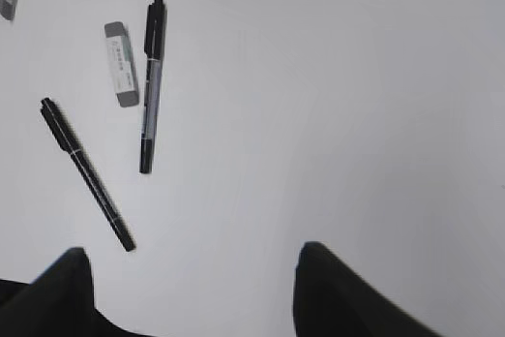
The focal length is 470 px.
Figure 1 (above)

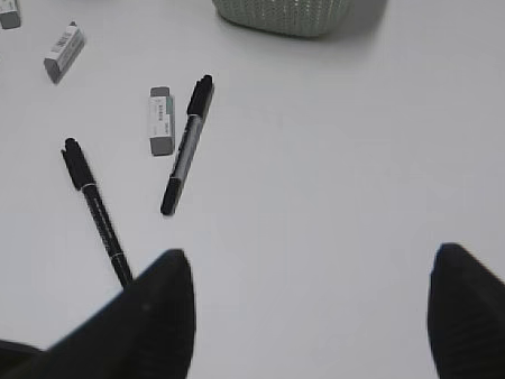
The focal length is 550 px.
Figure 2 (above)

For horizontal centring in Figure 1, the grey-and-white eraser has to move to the right.
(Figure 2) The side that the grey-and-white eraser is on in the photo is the left.
